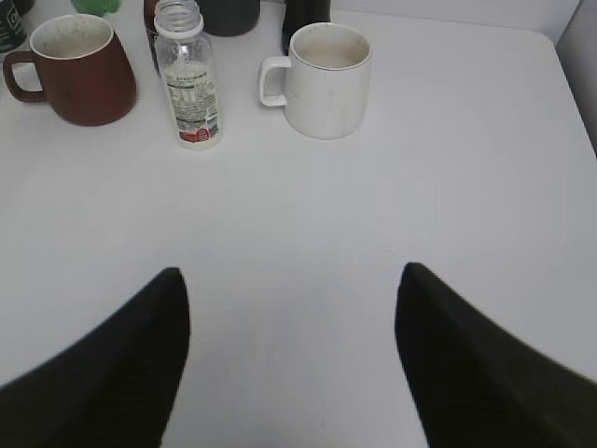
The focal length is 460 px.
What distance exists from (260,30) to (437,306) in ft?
1.88

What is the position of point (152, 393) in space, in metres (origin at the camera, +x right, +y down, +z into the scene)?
(-0.030, 0.037, 0.093)

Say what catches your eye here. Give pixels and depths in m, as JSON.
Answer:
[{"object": "milk", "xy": [187, 75], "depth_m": 0.394}]

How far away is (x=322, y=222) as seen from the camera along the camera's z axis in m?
0.42

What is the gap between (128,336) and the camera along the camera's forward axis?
3.33 inches

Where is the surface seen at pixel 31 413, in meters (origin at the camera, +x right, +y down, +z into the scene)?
(-0.036, 0.028, 0.062)

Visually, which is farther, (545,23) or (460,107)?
(545,23)

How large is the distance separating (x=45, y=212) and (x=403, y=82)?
40.4 centimetres

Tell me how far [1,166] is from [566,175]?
556mm

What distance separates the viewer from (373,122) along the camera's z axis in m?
0.50

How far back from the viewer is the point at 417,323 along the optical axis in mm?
105

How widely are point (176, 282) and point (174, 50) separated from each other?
32.1cm

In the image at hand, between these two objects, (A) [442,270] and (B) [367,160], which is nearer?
(A) [442,270]

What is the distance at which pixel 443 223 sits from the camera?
0.42 metres

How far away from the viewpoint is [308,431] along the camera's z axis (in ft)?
1.03

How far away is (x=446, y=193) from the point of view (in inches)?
17.52

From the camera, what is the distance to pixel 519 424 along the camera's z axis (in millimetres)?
63

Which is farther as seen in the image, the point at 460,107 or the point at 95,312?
the point at 460,107
